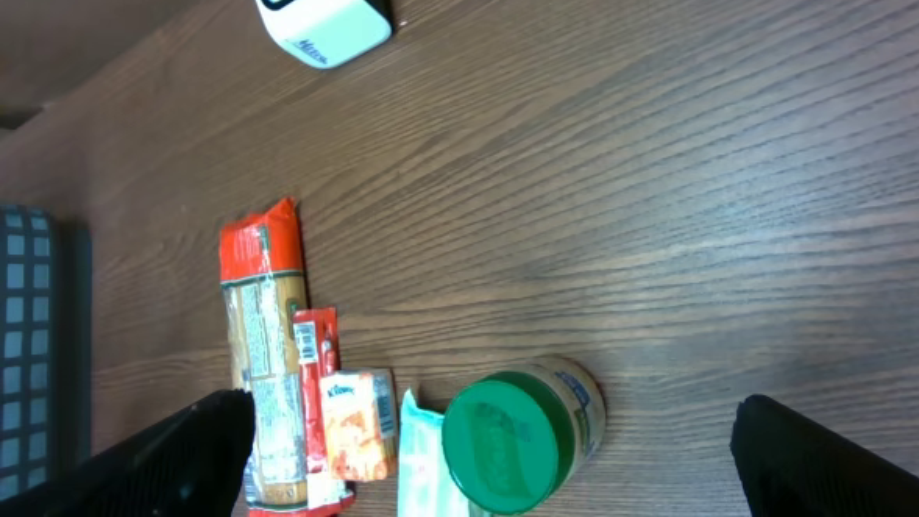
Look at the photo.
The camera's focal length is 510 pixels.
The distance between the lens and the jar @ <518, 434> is 24.6 centimeters.
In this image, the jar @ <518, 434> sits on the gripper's right.
